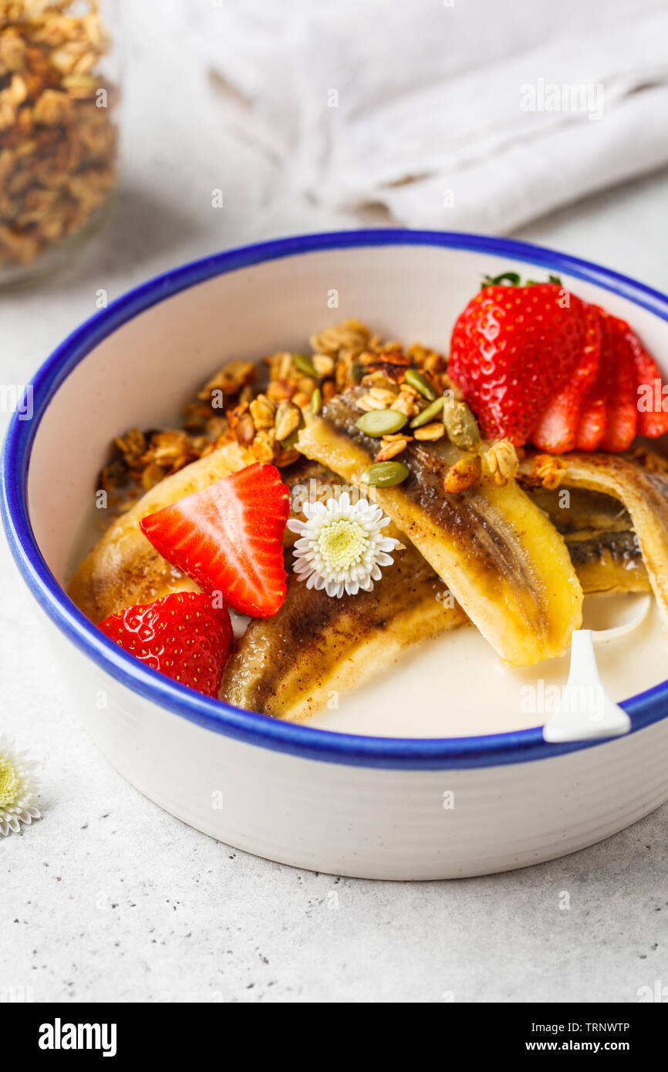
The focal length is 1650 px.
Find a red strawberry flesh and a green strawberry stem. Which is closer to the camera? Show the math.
Red strawberry flesh: pixel (230, 538), depth ≈ 37.3 cm
Green strawberry stem: pixel (514, 280), depth ≈ 41.1 cm
Comparison: 37.3 < 41.1
Answer: red strawberry flesh
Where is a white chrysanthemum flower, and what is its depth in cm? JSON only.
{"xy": [341, 546], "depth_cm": 37.2}
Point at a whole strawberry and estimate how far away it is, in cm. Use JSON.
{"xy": [517, 354], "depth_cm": 38.9}
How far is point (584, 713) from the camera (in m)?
0.318
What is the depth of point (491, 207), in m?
0.518
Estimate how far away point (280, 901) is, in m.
0.352
